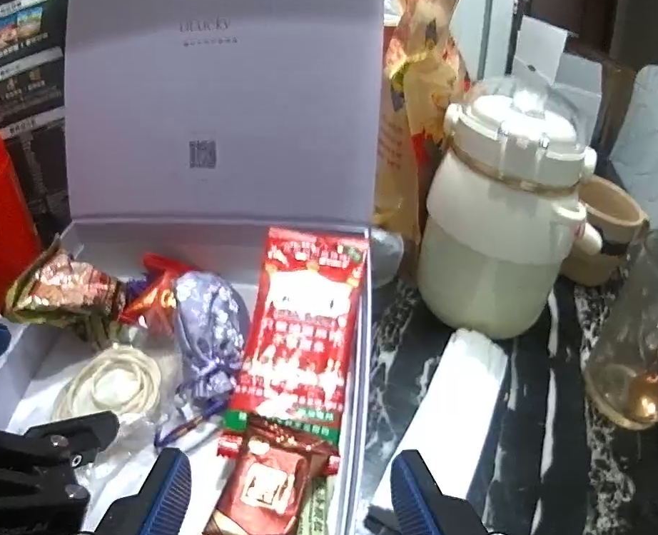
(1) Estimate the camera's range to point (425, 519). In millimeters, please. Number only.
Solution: 85
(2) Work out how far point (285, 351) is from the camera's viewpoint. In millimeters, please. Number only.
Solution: 213
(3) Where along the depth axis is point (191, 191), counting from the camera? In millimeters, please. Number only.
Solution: 283
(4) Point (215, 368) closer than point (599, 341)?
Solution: Yes
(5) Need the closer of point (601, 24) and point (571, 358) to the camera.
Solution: point (571, 358)
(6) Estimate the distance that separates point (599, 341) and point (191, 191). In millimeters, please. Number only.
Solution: 292
